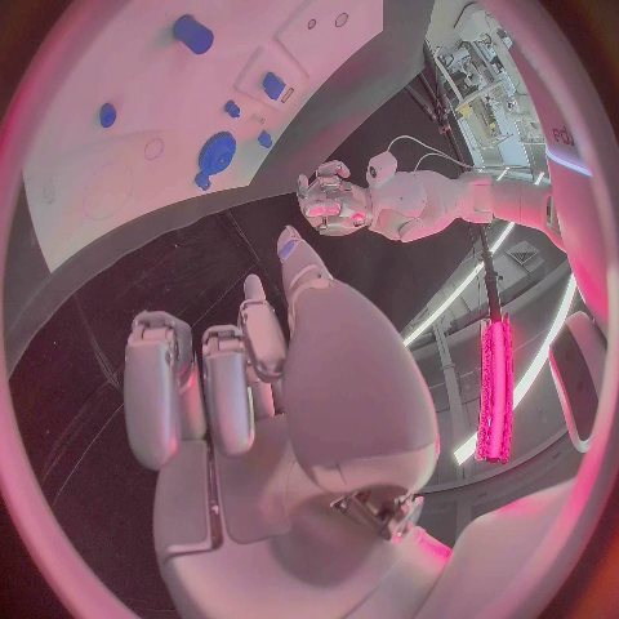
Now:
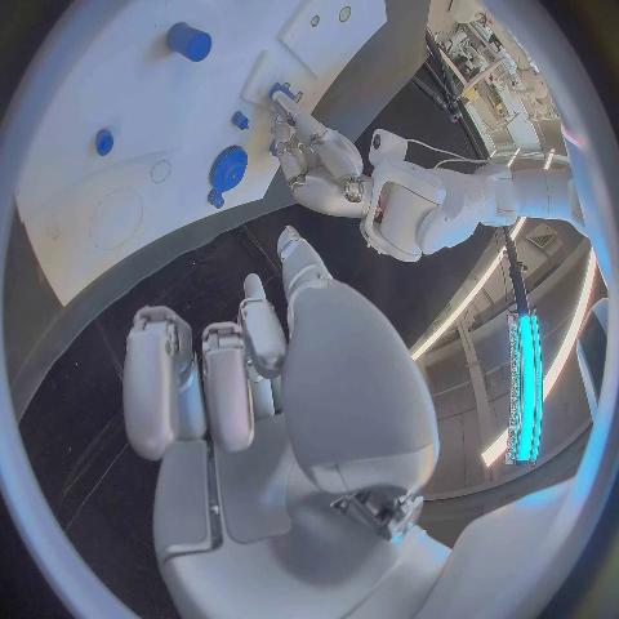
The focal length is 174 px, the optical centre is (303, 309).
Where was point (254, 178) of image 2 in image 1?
[241, 165]
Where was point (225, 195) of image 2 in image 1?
[211, 178]
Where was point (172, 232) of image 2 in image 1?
[158, 210]
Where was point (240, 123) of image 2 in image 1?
[232, 111]
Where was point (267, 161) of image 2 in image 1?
[255, 150]
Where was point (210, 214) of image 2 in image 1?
[196, 196]
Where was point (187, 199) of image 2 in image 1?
[175, 178]
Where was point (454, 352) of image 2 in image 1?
[429, 355]
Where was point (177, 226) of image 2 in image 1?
[163, 204]
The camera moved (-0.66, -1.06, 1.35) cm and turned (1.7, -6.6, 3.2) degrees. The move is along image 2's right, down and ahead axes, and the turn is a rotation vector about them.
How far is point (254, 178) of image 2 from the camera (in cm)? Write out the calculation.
Match in image 1: (241, 165)
Lens distortion: too large to triangulate
Depth ~ 28.5 cm
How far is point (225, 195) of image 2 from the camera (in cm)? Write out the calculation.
Match in image 1: (211, 178)
Lens distortion: too large to triangulate
Depth ~ 25.2 cm
